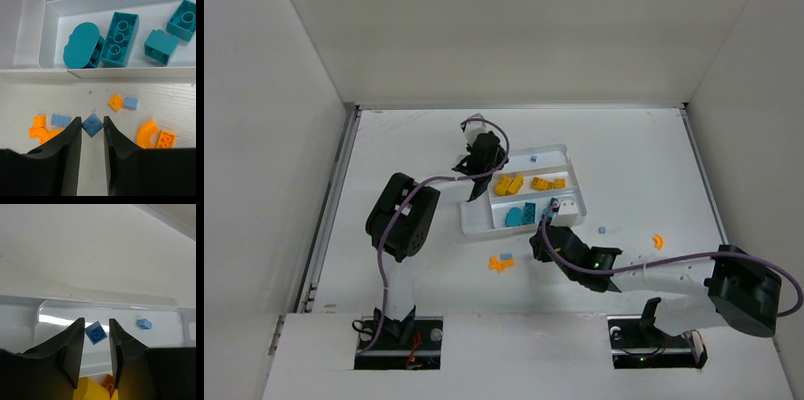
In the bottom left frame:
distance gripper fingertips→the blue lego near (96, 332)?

It measures 11 mm.

